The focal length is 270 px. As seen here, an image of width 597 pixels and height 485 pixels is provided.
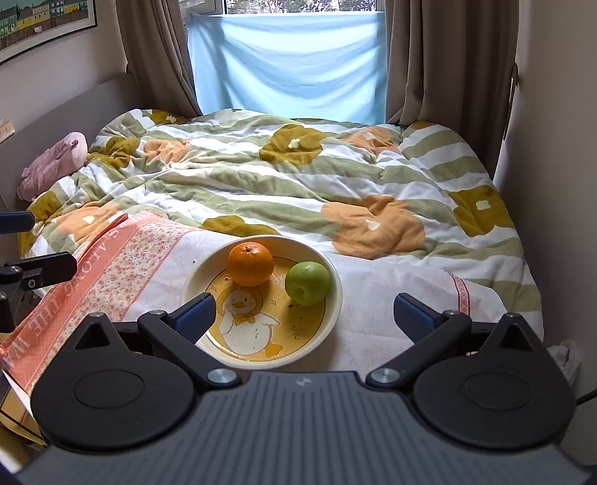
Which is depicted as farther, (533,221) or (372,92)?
(372,92)

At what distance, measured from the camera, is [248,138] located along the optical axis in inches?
43.53

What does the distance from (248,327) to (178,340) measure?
0.264 m

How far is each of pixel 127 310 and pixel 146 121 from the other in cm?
128.9

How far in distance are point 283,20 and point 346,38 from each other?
1.154 feet

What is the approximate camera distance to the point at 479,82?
0.934 metres

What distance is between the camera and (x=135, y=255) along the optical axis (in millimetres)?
426

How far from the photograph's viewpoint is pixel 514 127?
92.1cm

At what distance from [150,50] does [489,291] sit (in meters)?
1.853

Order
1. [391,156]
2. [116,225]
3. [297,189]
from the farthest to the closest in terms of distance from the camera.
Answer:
[391,156] > [297,189] > [116,225]

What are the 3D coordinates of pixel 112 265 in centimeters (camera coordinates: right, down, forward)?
(-33.6, 6.4, 40.9)

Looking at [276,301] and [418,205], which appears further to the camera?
[418,205]

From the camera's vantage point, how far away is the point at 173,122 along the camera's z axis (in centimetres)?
141.1

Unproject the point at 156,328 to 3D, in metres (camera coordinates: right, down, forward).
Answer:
(-0.047, 0.032, 0.077)

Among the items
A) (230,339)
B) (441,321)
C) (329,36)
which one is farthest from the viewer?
(329,36)

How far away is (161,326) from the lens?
8.0 centimetres

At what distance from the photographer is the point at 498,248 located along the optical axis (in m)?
0.573

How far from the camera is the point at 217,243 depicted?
44.5cm

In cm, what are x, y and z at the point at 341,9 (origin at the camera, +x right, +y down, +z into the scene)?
(20.0, -111.3, 107.9)

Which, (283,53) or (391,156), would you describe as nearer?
(391,156)

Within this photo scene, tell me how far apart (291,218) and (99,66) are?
5.111ft

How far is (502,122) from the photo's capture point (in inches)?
38.46

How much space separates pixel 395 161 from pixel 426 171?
140 millimetres
